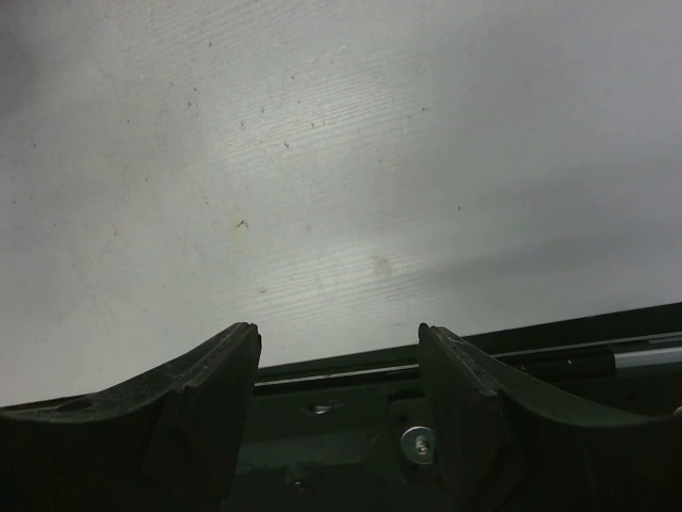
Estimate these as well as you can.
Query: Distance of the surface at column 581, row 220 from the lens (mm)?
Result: Approximately 240 millimetres.
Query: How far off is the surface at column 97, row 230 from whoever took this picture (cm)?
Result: Around 31 centimetres.
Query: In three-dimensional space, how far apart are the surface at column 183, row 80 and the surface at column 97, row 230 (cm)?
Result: Looks like 13 centimetres.
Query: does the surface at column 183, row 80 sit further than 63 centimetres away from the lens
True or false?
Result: false
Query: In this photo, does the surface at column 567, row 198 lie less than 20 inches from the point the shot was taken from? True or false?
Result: true
